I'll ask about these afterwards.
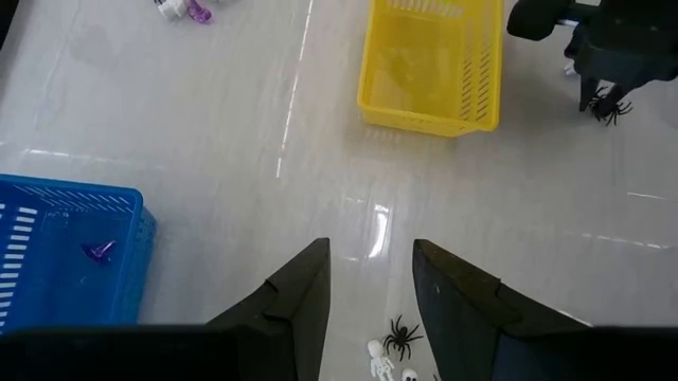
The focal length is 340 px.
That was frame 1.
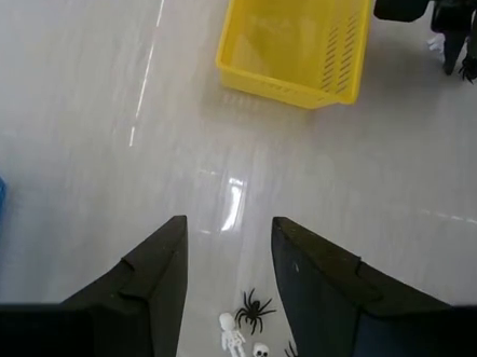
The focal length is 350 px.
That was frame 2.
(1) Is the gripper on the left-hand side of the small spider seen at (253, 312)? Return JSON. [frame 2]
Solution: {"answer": true}
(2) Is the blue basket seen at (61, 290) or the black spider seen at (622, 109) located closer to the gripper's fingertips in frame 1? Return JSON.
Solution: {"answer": "blue basket"}
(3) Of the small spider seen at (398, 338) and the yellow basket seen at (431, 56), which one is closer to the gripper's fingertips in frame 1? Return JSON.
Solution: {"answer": "small spider"}
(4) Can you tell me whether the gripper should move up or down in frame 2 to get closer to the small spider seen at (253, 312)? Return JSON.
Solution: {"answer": "down"}
